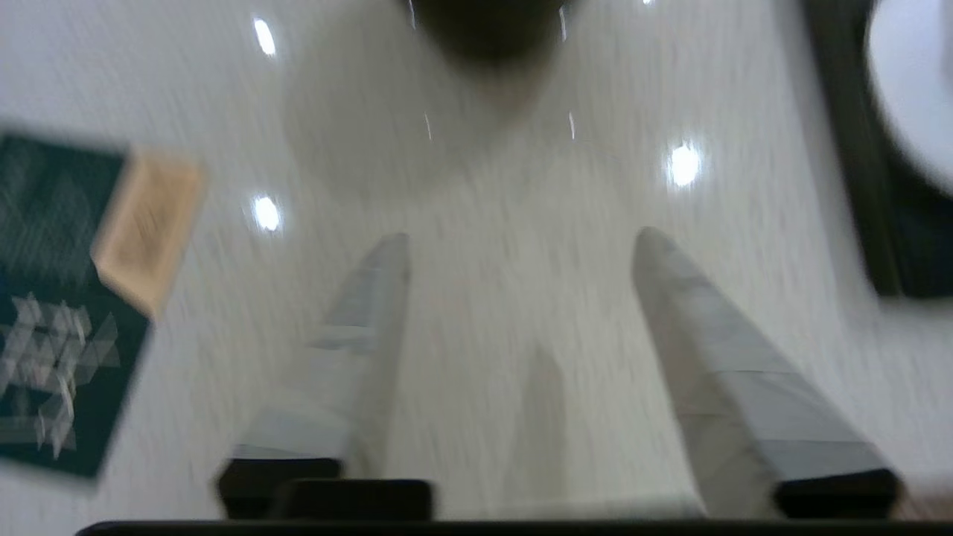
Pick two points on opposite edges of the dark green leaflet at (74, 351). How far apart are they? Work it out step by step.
Actual span ≈ 13.5 cm
Edge pixels: (74, 147), (74, 473)
Span in pixels = 473 - 147 = 326 px
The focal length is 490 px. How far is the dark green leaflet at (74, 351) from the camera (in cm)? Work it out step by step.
Distance from the camera = focal length · actual span / span in pixels = 490 · 13.5 / 326 = 20.3 cm
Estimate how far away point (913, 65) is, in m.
0.186
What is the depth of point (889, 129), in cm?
18.0
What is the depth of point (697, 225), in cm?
18.5
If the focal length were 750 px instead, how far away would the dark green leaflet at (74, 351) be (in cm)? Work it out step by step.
Distance from the camera = focal length · actual span / span in pixels = 750 · 13.5 / 326 = 31.1 cm
